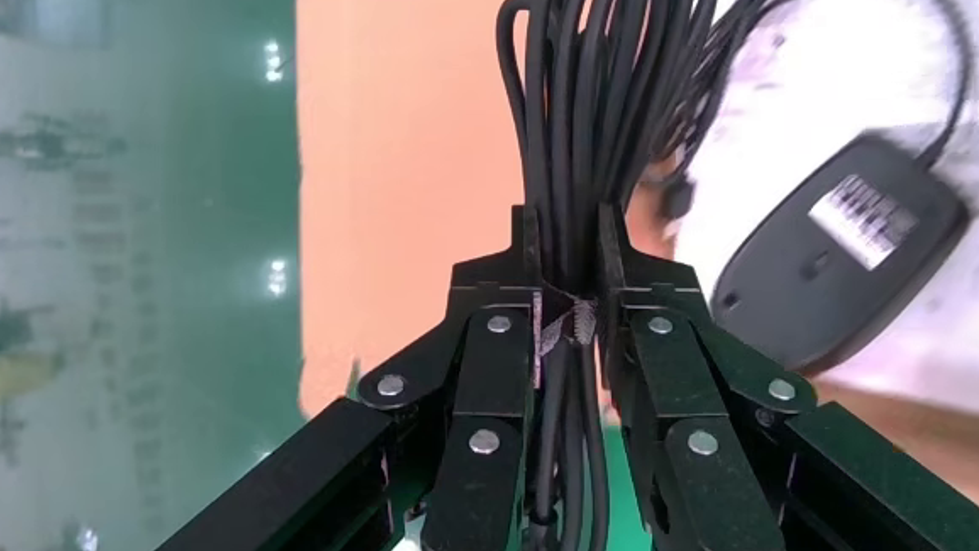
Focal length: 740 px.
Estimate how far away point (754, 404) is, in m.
0.11
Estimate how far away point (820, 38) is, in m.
0.28
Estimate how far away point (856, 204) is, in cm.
27.2
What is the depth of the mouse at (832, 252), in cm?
26.5
